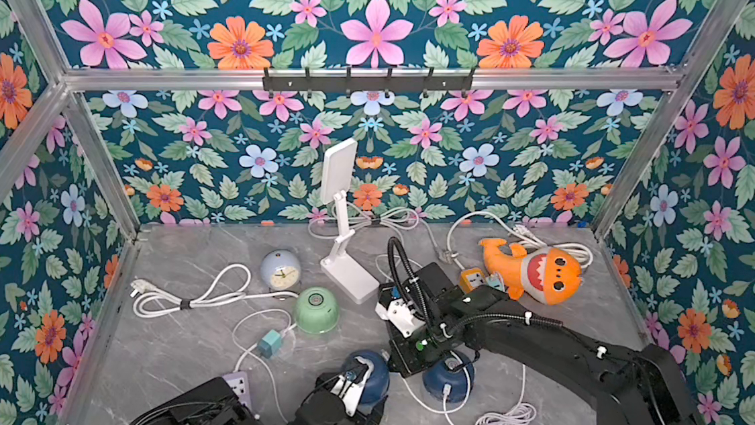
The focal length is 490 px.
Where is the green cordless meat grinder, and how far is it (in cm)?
(317, 309), 94.5 cm
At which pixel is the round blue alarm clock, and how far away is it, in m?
(280, 269), 1.042 m
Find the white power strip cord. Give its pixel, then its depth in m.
(524, 235), 1.179 m
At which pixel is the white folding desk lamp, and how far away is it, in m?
(338, 163), 0.867 m
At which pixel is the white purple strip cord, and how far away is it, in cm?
(231, 284), 111.6 cm
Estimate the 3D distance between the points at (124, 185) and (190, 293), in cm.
31.8
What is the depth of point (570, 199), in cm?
120.9
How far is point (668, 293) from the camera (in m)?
1.034
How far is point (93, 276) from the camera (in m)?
1.112
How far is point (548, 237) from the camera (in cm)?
121.0
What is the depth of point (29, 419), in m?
0.890
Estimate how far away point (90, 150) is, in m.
1.055
